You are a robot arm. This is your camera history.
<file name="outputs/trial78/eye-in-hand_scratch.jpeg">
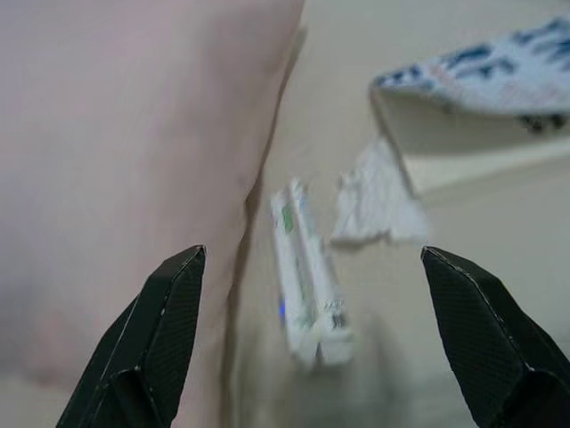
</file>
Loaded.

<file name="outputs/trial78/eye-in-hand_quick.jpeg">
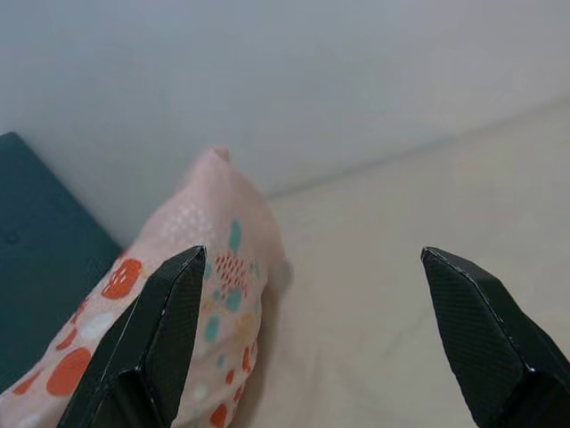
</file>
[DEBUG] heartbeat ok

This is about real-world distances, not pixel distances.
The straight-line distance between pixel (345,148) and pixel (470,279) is 32.6 inches.
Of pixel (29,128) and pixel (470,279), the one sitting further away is pixel (29,128).
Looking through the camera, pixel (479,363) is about 3.3 inches away.
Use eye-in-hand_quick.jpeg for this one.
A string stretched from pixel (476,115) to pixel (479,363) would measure 35.7 inches.
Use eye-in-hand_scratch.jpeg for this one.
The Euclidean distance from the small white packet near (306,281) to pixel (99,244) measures 5.0 inches.
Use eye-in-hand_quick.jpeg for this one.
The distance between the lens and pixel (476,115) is 33.4 inches.
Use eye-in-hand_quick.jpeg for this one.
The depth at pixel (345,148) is 35.1 inches.
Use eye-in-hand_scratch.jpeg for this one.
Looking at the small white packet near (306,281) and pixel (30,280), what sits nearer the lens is pixel (30,280).
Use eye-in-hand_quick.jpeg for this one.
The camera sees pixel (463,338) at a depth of 3.6 inches.
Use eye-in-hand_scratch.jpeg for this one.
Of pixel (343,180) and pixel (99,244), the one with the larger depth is pixel (343,180).
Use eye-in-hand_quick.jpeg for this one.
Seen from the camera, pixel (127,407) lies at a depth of 2.7 inches.
